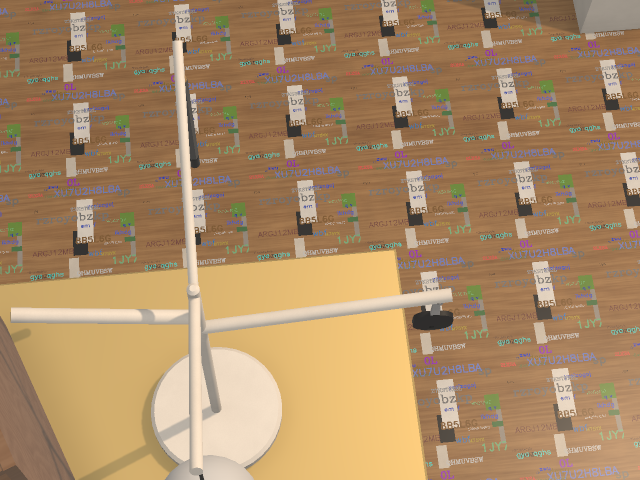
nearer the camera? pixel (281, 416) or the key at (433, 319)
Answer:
key at (433, 319)
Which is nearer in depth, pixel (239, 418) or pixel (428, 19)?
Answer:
pixel (239, 418)
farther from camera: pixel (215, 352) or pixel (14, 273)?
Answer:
pixel (14, 273)
